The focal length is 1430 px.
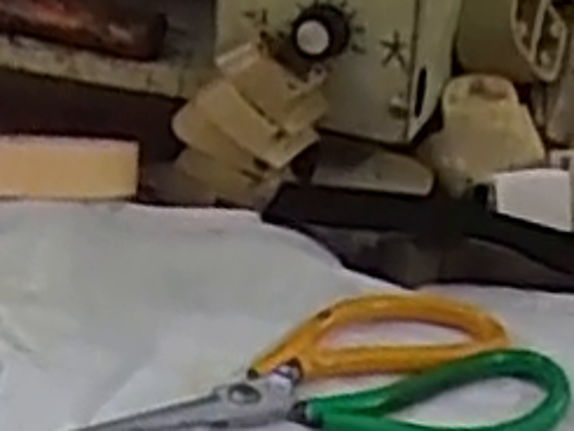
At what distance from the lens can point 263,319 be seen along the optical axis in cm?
59.4

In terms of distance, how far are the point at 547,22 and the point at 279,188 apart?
19.6 cm

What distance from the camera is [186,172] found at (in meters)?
0.695

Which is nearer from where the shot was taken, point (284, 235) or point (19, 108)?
point (284, 235)

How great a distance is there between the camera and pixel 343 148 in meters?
0.709

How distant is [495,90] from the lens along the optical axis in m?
0.738

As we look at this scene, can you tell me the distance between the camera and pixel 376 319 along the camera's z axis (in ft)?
1.952

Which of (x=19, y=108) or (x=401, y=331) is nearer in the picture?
(x=401, y=331)

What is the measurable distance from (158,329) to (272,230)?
0.281 ft

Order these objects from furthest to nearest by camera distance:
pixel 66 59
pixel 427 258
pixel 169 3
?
pixel 169 3 → pixel 66 59 → pixel 427 258

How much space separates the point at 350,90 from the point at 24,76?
18.4cm

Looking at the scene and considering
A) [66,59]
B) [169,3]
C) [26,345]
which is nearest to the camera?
[26,345]

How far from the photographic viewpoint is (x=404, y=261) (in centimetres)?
63.2

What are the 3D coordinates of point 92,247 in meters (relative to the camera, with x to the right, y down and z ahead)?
(-0.087, 0.014, 0.636)

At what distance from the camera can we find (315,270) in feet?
2.031

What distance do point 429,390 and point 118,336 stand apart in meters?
0.123

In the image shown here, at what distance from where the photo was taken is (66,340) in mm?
566

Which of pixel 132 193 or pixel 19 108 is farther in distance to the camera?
pixel 19 108

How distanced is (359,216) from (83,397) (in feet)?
0.547

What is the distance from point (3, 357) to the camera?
554 millimetres

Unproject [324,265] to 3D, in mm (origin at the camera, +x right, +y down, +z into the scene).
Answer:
(16, 22, 623)

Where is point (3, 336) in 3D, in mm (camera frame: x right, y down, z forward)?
(-112, 48, 564)

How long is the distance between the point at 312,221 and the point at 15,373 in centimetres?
16.1
